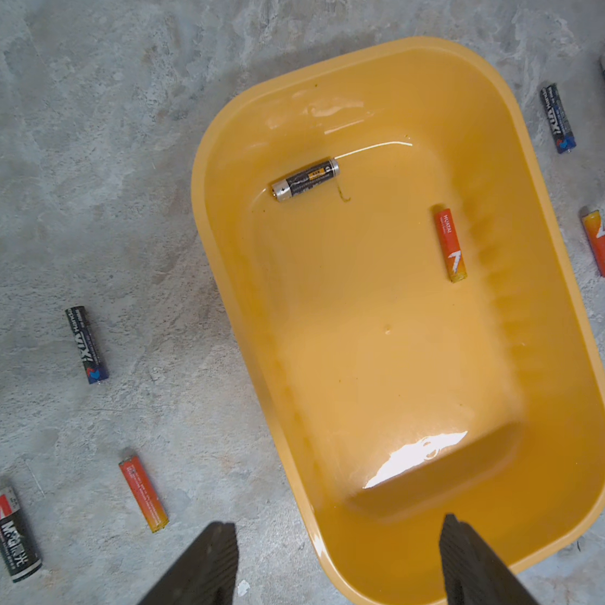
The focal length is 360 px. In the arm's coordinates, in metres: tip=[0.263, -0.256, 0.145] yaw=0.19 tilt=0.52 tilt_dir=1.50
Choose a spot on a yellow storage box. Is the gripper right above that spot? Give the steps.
Yellow storage box: pixel (591, 348)
Spot straight below the gripper: (313, 417)
Error right in the image ≈ 0.140 m
Error up in the image ≈ 0.041 m
Image right, in the arm's axes = (cos(yaw), sin(yaw)) = (cos(0.19), sin(0.19)) = (0.982, 0.189)
Image up, in the arm's axes = (-sin(yaw), cos(yaw)) = (-0.189, 0.982)
Move = error right × image right + error up × image up = 0.140 × (0.982, 0.189) + 0.041 × (-0.189, 0.982) = (0.130, 0.067) m
Target = tip + move = (0.263, -0.256) + (0.130, 0.067) = (0.393, -0.189) m
Length of the move = √(0.130² + 0.067²) = 0.146 m
Lined up (within 0.02 m)? 0.146 ≥ 0.02, so no
